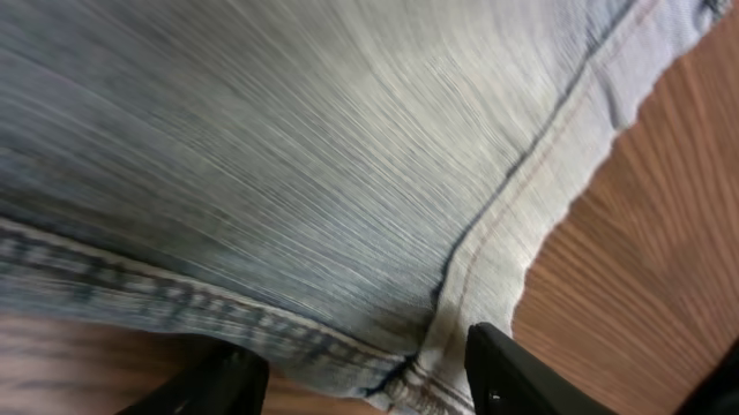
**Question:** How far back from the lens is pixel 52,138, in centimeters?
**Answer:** Looks like 6.9 centimetres.

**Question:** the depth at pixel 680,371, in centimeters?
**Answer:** The depth is 23.7 centimetres.

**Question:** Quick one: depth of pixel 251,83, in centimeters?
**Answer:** It's about 8.2 centimetres away.

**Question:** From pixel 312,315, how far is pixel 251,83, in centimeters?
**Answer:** Just about 6.0 centimetres.

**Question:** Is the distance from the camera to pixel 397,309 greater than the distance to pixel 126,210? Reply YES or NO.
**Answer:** YES

